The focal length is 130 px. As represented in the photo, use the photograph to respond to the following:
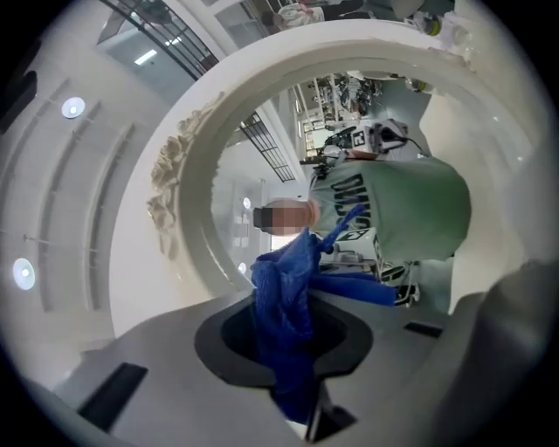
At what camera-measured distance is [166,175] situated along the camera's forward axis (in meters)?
0.153

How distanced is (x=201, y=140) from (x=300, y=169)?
5.489 m

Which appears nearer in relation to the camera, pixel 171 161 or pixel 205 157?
pixel 171 161

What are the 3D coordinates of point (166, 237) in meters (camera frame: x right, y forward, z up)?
(-0.136, 0.130, -0.018)

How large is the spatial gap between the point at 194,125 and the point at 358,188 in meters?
0.540

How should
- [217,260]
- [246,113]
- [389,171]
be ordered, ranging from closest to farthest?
1. [217,260]
2. [246,113]
3. [389,171]

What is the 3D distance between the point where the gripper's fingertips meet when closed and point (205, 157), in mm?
232

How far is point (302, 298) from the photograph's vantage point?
0.085 metres

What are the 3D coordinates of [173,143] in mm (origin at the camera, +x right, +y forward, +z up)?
(-171, 160, 127)

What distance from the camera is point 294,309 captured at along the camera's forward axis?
0.082m

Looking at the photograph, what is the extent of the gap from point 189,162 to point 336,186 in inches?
20.92

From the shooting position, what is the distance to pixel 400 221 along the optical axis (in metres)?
0.368

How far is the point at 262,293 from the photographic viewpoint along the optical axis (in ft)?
0.278

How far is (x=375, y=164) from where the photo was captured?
43.5 centimetres

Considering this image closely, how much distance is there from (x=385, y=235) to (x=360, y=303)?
1.516 feet

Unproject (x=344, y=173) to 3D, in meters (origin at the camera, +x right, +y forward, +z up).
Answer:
(0.282, 0.516, 0.211)

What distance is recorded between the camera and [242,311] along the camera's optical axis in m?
0.071

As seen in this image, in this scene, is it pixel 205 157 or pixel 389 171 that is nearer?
pixel 205 157

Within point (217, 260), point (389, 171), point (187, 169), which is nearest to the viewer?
point (217, 260)

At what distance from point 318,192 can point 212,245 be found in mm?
542

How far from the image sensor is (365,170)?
0.452 m

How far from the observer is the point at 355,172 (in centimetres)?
47.8

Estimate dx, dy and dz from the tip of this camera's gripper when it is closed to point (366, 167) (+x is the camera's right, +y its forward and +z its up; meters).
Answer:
(0.343, 0.343, 0.276)

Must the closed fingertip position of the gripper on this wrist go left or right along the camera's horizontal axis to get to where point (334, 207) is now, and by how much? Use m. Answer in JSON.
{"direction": "right", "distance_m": 0.219}
